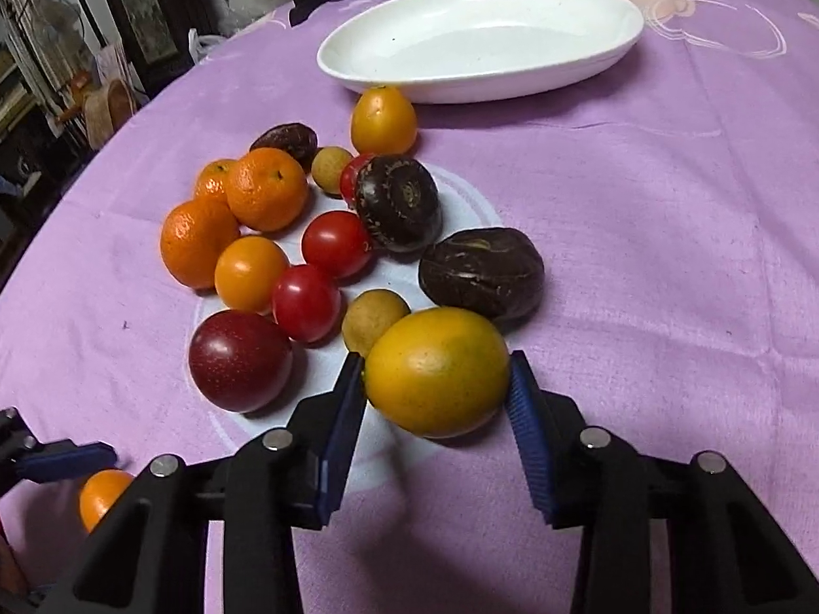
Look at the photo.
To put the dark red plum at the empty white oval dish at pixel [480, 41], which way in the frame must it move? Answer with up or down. up
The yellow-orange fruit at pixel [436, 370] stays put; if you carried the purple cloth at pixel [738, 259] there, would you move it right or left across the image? left
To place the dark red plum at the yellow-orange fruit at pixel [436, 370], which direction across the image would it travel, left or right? right
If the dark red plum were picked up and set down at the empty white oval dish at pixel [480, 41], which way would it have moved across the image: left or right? right
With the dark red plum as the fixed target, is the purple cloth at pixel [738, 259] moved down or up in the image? down
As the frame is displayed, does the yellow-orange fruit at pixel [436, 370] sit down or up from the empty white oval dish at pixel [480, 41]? down
